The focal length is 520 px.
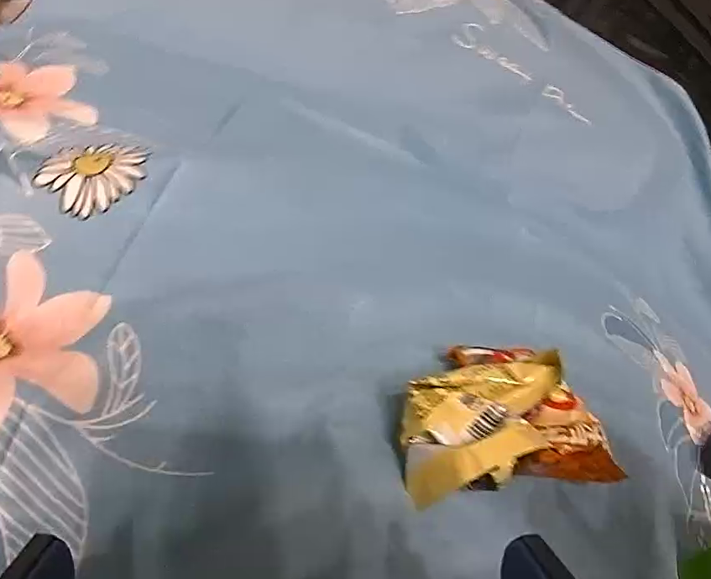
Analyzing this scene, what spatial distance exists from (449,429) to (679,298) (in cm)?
55.0

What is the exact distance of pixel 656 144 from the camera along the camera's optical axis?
0.552 meters

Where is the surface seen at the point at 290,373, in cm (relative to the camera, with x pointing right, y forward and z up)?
(-2.8, 22.2, -3.6)

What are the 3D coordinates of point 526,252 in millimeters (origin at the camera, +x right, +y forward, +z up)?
(145, 423, 35)

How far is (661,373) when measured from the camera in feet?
1.389

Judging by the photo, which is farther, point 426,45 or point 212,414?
point 426,45

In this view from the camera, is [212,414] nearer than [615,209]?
Yes

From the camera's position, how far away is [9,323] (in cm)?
17.1

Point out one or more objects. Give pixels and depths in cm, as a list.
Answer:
- crumpled yellow snack packet (469, 423): 19.4 cm
- blue floral bedsheet (293, 222): 29.3 cm

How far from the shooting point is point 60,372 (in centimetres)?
16.6

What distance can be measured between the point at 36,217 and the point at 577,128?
524 mm

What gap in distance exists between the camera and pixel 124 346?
0.189 meters

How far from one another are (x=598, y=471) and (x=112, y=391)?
23.5cm

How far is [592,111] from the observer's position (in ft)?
1.716

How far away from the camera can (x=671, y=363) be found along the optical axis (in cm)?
45.1

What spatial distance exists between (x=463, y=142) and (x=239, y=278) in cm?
32.3

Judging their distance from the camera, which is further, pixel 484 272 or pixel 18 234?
pixel 484 272

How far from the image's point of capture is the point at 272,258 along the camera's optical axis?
265 millimetres
